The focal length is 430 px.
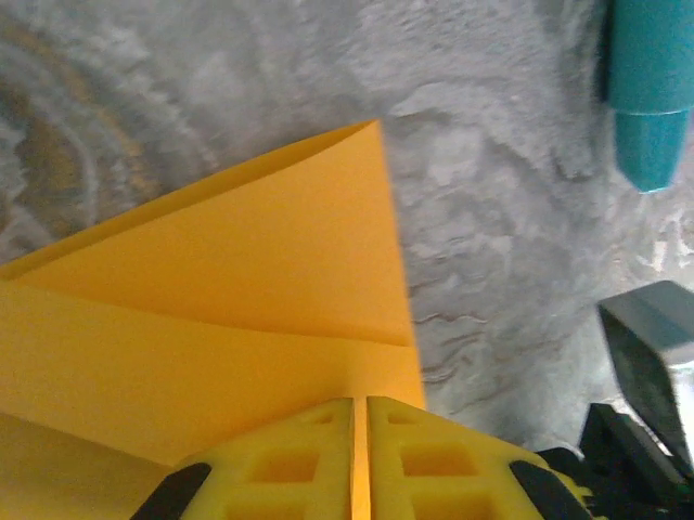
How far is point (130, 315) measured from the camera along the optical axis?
60 mm

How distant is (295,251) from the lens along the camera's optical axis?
7.4 cm

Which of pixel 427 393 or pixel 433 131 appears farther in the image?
pixel 427 393

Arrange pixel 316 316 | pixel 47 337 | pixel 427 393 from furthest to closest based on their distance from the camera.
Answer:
pixel 427 393 > pixel 316 316 > pixel 47 337

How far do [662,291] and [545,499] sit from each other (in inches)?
4.25

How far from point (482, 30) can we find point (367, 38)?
0.041 metres

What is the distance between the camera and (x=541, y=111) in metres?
0.139

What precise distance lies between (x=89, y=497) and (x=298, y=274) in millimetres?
46

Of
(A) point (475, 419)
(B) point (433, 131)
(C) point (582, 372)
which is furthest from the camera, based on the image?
(C) point (582, 372)

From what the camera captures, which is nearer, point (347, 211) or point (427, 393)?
point (347, 211)

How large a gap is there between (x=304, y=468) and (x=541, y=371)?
157 mm

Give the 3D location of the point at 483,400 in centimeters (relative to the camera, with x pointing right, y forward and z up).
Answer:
(5.1, 16.4, -5.4)

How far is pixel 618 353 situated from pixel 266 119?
136 millimetres

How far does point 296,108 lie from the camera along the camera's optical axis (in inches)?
3.23

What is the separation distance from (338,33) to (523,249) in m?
0.104

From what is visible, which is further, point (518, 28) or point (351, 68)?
point (518, 28)

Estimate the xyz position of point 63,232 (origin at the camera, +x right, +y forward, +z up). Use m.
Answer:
(-0.043, 0.062, 0.004)

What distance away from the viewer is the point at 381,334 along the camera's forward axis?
0.302ft

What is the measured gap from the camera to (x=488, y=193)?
131mm

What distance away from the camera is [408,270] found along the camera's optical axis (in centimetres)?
11.5

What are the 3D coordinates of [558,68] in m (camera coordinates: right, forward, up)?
(0.069, 0.140, 0.064)

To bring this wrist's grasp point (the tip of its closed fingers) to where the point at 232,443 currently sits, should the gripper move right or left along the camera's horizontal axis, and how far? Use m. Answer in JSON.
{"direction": "left", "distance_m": 0.021}

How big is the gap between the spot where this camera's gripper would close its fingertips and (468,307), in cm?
6.3

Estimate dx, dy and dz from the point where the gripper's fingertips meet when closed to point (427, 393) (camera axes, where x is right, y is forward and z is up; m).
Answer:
(0.023, 0.044, -0.008)

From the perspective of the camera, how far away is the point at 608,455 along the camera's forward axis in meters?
0.159

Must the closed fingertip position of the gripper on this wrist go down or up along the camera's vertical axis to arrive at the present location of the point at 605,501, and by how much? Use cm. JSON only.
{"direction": "down", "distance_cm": 4.4}

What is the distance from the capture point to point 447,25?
102 mm
